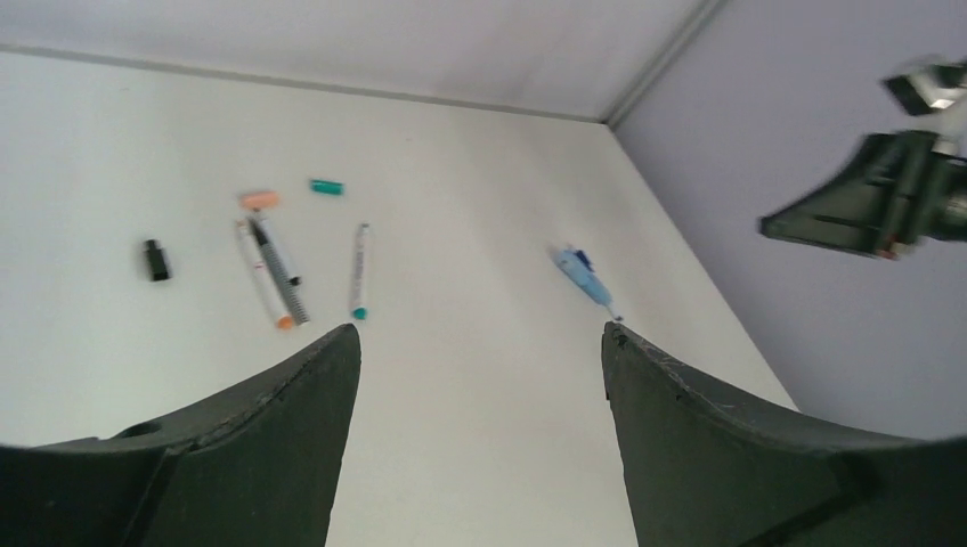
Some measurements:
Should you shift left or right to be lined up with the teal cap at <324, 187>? left
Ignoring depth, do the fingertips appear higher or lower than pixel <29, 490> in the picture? higher
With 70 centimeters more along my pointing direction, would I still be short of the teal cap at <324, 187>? no
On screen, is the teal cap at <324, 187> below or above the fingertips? above
